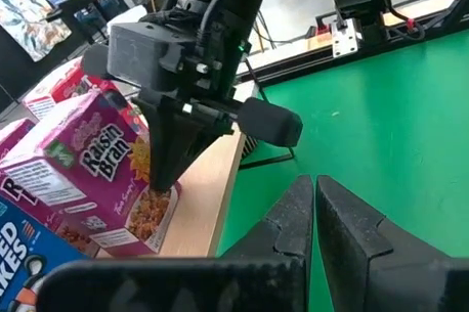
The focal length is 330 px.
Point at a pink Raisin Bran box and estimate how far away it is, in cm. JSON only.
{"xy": [79, 160], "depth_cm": 22.1}
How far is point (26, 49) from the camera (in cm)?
425.9
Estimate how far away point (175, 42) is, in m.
0.195
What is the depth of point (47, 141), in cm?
20.5
